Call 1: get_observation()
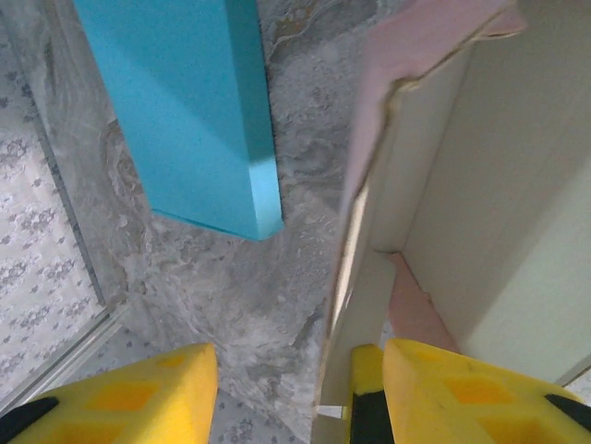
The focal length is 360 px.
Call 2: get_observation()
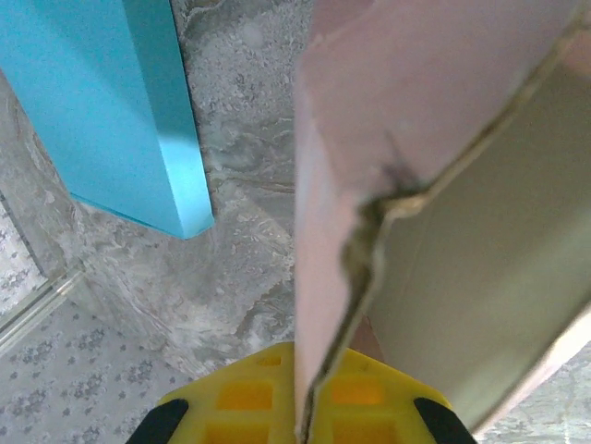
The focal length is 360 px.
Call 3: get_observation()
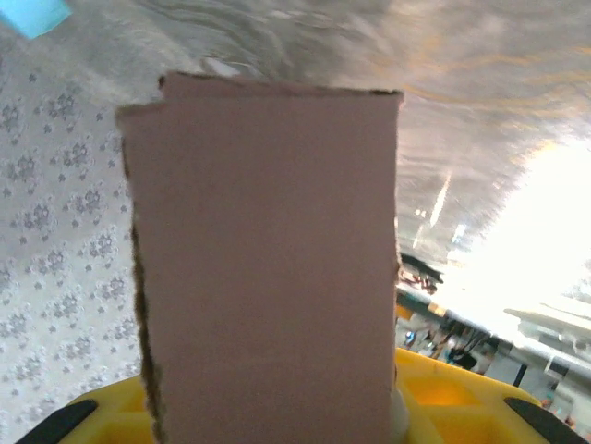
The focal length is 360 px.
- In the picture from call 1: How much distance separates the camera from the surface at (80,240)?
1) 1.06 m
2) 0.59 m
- 2
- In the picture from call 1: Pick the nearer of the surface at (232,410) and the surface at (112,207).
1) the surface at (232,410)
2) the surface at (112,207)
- 2
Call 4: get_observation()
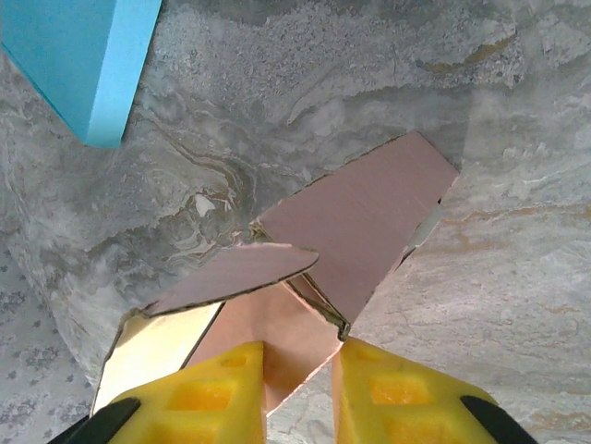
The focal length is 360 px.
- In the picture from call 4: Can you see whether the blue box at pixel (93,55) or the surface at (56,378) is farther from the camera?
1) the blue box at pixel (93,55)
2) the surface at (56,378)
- 2
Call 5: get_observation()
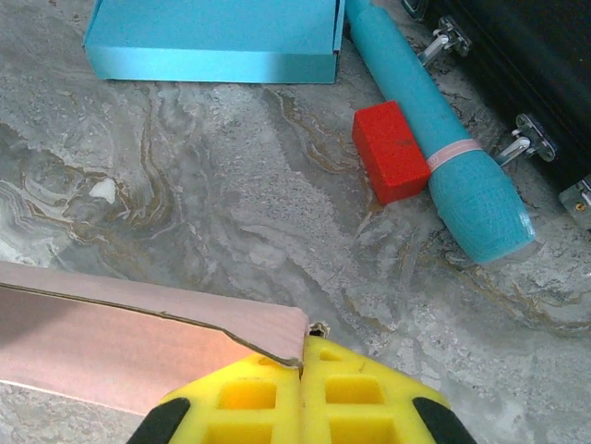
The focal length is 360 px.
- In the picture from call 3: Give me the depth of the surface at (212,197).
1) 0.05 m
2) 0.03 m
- 1
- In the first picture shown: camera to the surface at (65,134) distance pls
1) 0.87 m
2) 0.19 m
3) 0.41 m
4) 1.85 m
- 3
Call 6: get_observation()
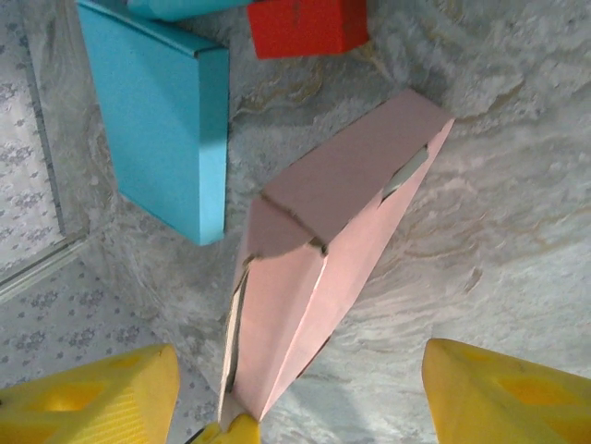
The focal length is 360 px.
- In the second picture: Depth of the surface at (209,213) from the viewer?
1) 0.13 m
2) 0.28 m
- 2
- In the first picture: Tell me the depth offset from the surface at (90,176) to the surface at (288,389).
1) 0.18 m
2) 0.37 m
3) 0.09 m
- 3
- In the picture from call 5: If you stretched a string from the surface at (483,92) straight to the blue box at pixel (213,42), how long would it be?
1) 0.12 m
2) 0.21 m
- 2
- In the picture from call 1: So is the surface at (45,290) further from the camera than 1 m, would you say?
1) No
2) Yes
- 1
